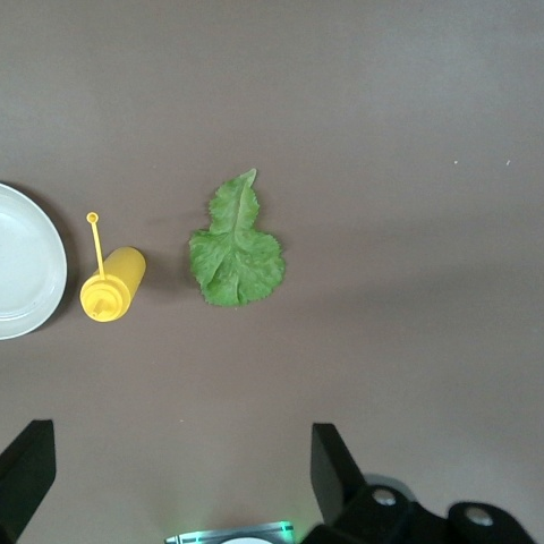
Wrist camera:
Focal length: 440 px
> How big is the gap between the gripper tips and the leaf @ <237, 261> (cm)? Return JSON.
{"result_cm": 38.0}
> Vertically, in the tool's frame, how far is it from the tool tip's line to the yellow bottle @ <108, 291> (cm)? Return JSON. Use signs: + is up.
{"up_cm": 1.5}
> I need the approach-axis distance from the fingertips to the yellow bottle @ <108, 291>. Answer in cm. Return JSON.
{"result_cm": 24.4}
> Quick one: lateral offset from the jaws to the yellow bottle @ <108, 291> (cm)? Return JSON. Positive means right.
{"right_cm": -8.6}
